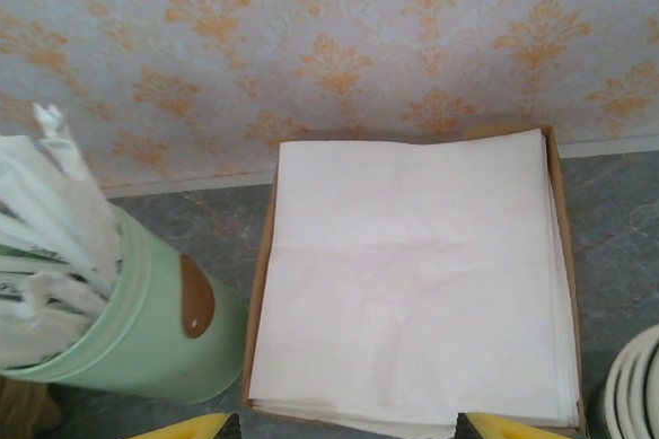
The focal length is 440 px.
Would turning the camera right swing it toward or away from the green cup? Answer in JSON. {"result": "away from"}
Taking leftward in the camera view as positive, is the sideways position of the green cup minus that of the gripper negative or positive? Answer in JSON. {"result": "positive"}
